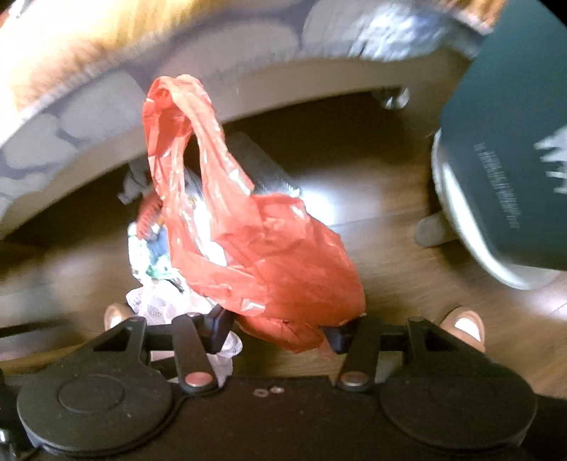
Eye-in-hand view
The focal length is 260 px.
* **point x=350, y=310 range from camera:** 94 millimeters
* **point x=477, y=381 z distance from camera:** 46 millimeters
* **point x=157, y=169 depth from viewpoint:** 105 millimeters
* **Distance (point x=477, y=381, point x=157, y=169):** 138 millimeters
* **extra camera distance point x=453, y=232 compared to point x=338, y=62:** 123 millimeters
